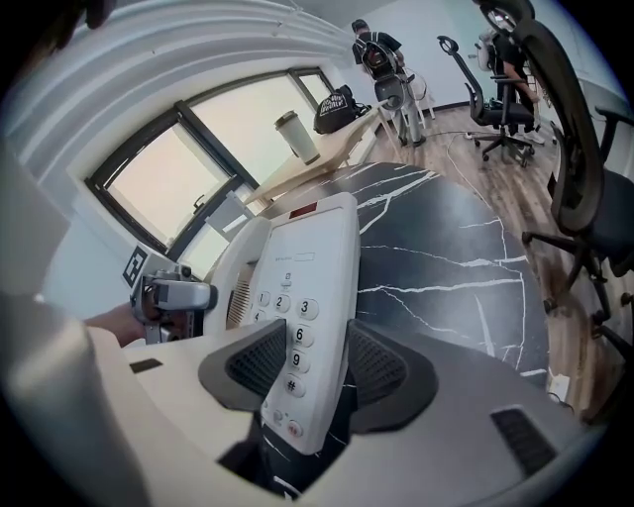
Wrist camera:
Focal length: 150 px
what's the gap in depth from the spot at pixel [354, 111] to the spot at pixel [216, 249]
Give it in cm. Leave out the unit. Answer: 35.4
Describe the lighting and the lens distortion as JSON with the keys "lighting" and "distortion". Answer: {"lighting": "bright indoor", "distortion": "strong fisheye"}
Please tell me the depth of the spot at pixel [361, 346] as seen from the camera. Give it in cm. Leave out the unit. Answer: 7.7
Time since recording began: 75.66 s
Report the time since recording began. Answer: 75.66 s
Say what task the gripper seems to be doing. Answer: Grasping a white telephone
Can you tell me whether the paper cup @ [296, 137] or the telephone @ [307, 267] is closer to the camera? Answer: telephone
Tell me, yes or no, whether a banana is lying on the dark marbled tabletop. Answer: No
